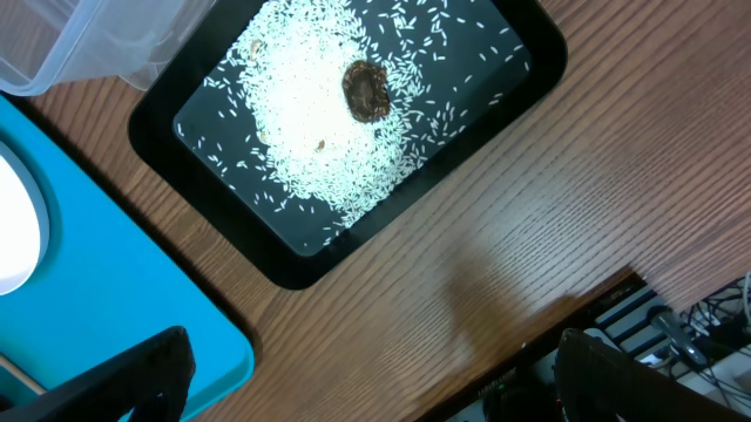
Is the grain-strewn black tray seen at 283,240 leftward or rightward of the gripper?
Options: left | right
left
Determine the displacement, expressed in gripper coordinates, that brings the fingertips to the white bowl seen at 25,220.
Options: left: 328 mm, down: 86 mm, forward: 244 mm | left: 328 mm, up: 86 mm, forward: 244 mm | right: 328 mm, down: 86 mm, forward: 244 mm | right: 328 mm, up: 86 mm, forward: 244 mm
left: 328 mm, down: 86 mm, forward: 244 mm
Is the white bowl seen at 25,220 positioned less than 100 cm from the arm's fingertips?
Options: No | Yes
Yes
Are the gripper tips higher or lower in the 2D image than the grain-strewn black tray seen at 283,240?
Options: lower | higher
lower
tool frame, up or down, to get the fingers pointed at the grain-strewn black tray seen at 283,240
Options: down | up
down
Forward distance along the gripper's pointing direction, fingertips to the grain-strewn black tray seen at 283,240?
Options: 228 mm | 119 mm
228 mm
